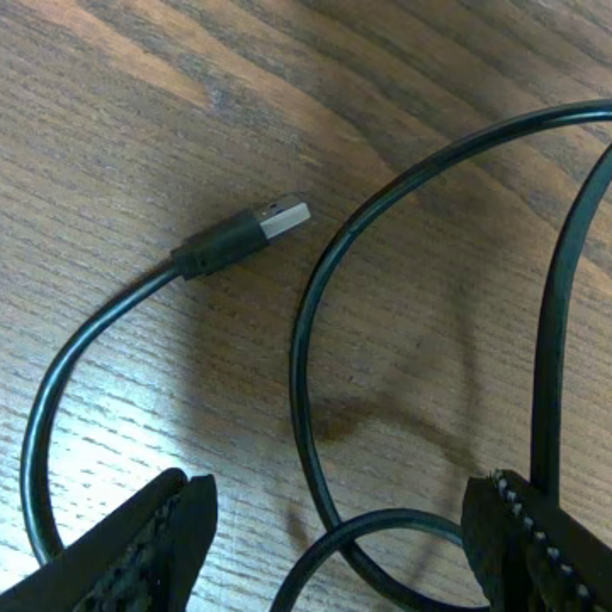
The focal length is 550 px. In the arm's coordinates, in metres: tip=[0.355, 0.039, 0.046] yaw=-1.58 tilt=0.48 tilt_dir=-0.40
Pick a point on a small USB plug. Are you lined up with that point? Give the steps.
Small USB plug: pixel (245, 232)
Spot straight below the gripper: (298, 428)
Error right in the picture ~ -0.014 m
Error up in the picture ~ 0.052 m
Picture right, in the arm's axes = (cos(yaw), sin(yaw)) = (cos(-1.58), sin(-1.58)) = (-0.009, -1.000)
Picture up, in the arm's axes = (-sin(yaw), cos(yaw)) = (1.000, -0.009)
Move = error right * picture right + error up * picture up = -0.014 * (-0.009, -1.000) + 0.052 * (1.000, -0.009) = (0.052, 0.014) m
New position = tip + move = (0.355, 0.039) + (0.052, 0.014) = (0.407, 0.053) m
Length of the move = sqrt(0.052**2 + 0.014**2) = 0.054 m
Lined up (within 0.02 m)? 0.054 >= 0.02, so no
